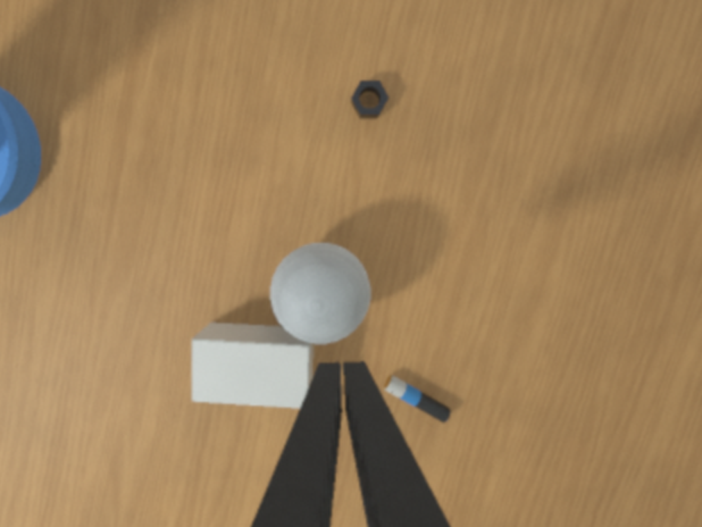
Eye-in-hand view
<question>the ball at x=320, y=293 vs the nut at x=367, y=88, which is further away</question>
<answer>the nut</answer>
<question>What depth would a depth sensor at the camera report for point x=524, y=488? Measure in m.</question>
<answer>0.264 meters</answer>
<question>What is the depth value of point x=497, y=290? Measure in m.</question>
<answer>0.241 meters</answer>
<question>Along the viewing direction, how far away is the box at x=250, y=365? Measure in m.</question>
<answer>0.213 meters</answer>
